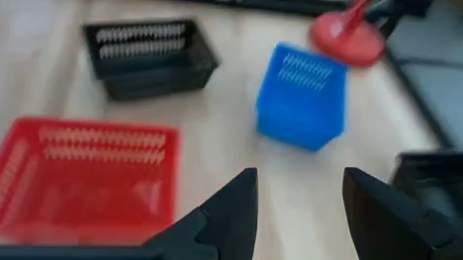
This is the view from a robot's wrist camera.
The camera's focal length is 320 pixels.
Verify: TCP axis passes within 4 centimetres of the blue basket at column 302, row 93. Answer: No
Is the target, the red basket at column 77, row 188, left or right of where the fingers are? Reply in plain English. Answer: The side of the gripper that the red basket at column 77, row 188 is on is the left.
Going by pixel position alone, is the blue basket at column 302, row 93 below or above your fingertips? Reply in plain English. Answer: The blue basket at column 302, row 93 appears above the fingertips in the shot.
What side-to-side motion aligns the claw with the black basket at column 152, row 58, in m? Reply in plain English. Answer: The off-center distance of the black basket at column 152, row 58 from the gripper centerline is 0.187 metres to the left.
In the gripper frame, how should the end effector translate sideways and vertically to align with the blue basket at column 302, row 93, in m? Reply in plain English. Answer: In gripper coordinates, pointing the fingers straight at the blue basket at column 302, row 93 calls for a shift of 0.041 metres to the right and 0.075 metres down.
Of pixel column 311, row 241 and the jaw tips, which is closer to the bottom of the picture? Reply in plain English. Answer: Pixel column 311, row 241 is nearer the bottom of the picture than the jaw tips.
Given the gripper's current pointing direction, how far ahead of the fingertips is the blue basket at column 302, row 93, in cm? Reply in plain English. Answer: In the gripper's forward direction, the gap from the tips to the blue basket at column 302, row 93 measures 40.5 centimetres.
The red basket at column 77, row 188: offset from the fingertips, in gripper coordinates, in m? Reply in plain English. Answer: The fingertips will meet the red basket at column 77, row 188 after a gripper-frame move of 0.208 metres to the left, 0.118 metres down and 0.187 metres forward.
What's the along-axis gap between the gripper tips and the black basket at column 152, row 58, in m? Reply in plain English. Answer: Along the tool axis, the black basket at column 152, row 58 sits beyond the tool tip by 0.389 metres.
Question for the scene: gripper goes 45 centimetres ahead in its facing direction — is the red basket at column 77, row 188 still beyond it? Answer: No
